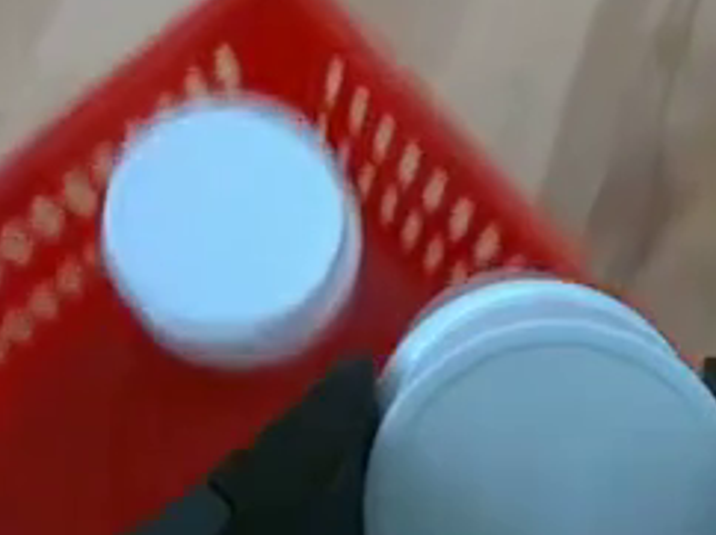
Q: need width of the white cap at <229, 214>
A: approx. 3.6 centimeters
Q: For this image, determine the depth of the white cap at <229, 214>.
A: approx. 14.2 centimeters
